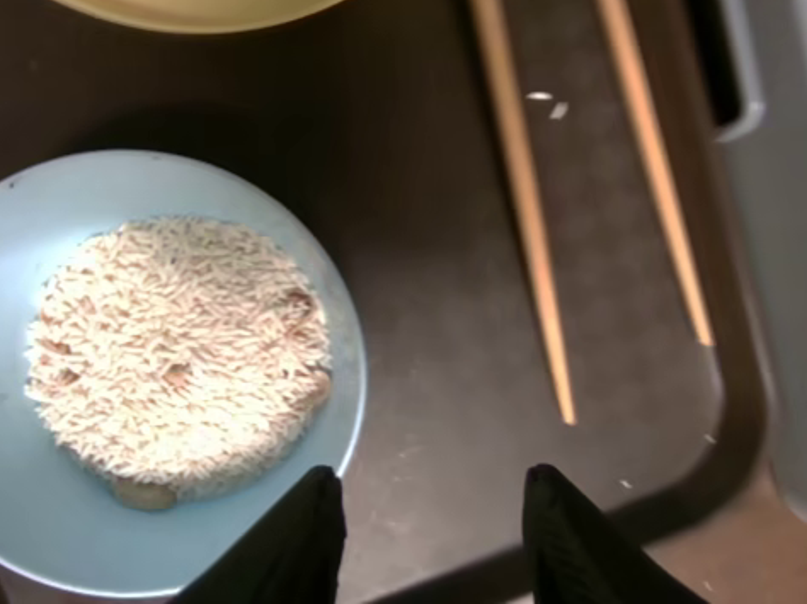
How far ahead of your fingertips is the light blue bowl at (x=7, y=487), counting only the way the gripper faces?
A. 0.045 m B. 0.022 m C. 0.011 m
A.
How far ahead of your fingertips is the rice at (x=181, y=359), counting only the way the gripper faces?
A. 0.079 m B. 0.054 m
A.
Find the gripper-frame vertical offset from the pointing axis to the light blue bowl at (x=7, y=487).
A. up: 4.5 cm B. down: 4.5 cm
B.
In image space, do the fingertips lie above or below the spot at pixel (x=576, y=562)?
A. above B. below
A.
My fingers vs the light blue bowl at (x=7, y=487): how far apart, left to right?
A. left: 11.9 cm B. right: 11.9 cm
A.
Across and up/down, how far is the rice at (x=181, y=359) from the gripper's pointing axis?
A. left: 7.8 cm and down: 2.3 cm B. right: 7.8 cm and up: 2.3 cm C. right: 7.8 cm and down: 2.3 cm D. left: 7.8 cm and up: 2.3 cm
A.
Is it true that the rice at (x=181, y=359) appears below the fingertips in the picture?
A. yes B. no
B.
